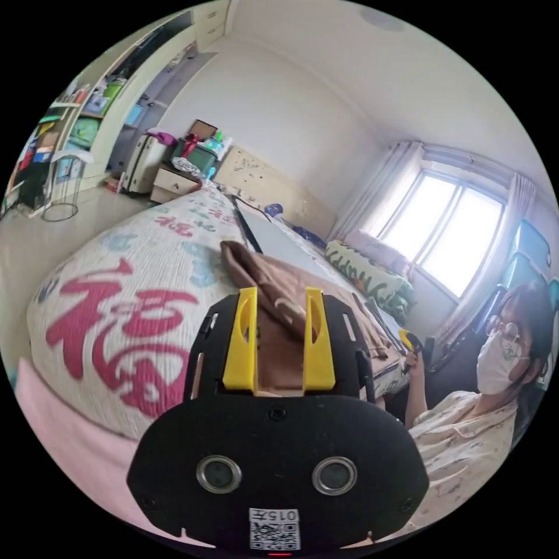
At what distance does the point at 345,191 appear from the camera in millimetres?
3785

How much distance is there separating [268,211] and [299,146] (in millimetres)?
1720

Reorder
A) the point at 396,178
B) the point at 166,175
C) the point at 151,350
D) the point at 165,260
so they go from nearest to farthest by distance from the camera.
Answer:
the point at 151,350, the point at 165,260, the point at 166,175, the point at 396,178

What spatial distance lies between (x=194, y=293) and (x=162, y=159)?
3.34m

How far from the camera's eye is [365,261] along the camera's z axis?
2.23 metres

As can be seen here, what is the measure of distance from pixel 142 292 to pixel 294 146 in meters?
4.11

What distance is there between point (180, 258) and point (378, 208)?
3.90m

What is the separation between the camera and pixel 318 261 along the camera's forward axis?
191.1cm

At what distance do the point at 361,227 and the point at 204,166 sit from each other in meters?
3.38

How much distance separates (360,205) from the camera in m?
3.43

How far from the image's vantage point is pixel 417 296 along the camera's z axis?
218.3cm

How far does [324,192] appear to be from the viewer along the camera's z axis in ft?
12.13

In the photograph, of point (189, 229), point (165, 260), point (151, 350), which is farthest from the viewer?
point (189, 229)

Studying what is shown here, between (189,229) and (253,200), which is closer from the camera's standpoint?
(189,229)

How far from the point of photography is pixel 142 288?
0.913ft

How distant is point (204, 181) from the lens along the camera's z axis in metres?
2.15

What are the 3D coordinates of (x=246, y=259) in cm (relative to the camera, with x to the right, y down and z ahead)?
(-11.9, -8.6, 52.4)

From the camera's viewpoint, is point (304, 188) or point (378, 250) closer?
point (378, 250)

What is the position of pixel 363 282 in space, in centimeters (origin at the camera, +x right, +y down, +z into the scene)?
(111.4, -4.3, 209.0)

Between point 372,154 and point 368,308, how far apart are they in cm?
449.1

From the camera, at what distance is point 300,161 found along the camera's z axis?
3123mm

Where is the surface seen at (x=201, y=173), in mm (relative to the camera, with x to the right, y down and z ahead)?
(-1353, -1872, 2155)
